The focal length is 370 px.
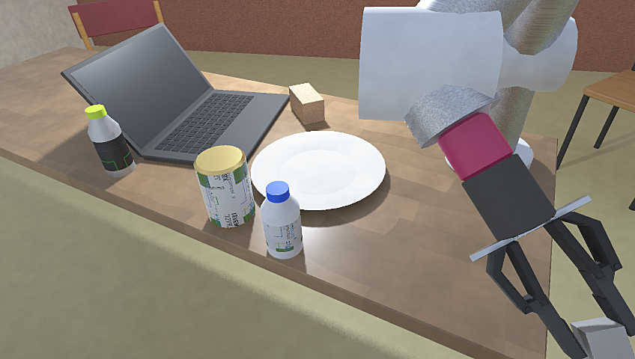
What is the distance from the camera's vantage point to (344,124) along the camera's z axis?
2.687 ft

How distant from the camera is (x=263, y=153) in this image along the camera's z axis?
0.711m

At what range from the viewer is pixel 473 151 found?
0.332m

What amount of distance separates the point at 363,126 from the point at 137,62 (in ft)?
1.645

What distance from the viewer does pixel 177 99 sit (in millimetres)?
852

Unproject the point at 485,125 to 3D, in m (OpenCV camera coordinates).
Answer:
(0.151, -0.049, 0.333)

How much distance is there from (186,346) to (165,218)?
2.911ft

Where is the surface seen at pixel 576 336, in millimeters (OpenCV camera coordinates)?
(230, 139, 331)

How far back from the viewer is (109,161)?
2.213 ft

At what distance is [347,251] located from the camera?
530 millimetres

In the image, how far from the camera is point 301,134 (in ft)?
2.497

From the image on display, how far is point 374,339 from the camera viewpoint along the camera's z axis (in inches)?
50.71

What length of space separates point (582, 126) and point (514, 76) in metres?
2.283

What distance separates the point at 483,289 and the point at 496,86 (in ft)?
0.896

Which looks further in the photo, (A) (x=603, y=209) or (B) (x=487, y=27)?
(A) (x=603, y=209)

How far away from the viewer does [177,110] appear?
2.768ft

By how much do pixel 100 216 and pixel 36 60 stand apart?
0.856 metres

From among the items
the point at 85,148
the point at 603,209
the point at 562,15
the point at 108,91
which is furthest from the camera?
the point at 603,209

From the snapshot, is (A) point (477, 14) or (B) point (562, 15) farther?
(B) point (562, 15)

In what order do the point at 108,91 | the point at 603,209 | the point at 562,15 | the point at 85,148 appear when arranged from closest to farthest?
1. the point at 562,15
2. the point at 108,91
3. the point at 85,148
4. the point at 603,209

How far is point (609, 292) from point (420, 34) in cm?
26.9

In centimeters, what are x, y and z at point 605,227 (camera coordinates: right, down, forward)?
(127.9, 21.5, 165.5)
